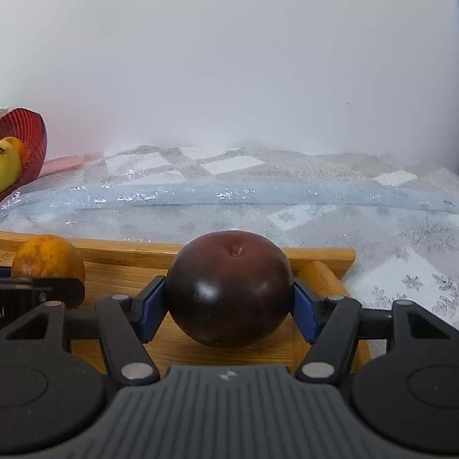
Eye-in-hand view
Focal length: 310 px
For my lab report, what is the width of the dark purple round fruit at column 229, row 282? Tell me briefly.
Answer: About 2.1 in across.
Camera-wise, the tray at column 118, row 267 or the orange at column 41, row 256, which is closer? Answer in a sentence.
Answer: The orange is the nearer one.
